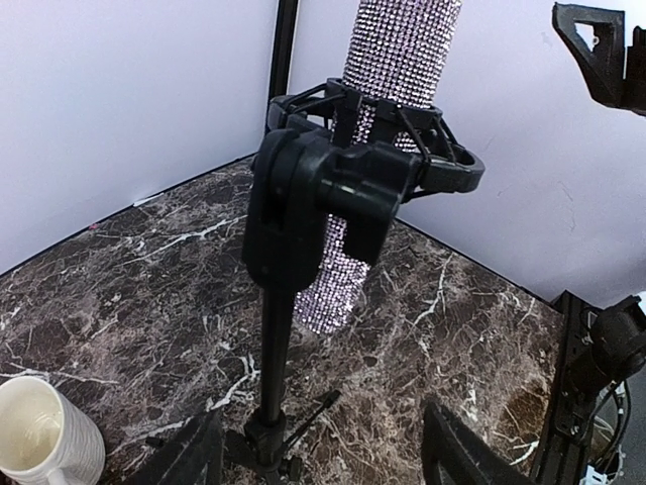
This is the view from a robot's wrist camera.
Prompt: If this photo were flipped upside down, would the mug near [68, 440] appear above the purple microphone near [400, 42]?
Response: yes

Prompt: Reading the objects left to right like words in a sentence, does the mug near [68, 440] come after or before the purple microphone near [400, 42]?
Response: before

Prompt: If a sheet were pulled sideways across the picture so it covered the mug near [68, 440] before the purple microphone near [400, 42], which side would it come from, left or right?
Response: left

Prompt: Which of the mug near [68, 440] or the purple microphone near [400, 42] could a straight wire from the camera reach only using the longer length?
Response: the mug

